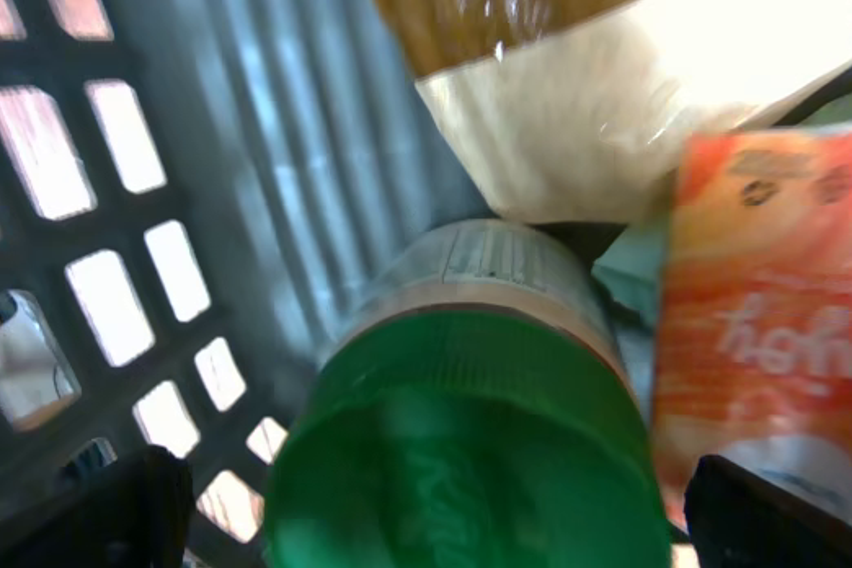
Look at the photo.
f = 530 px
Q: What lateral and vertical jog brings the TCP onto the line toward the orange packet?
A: 5.7 cm right and 2.8 cm up to line up with the orange packet.
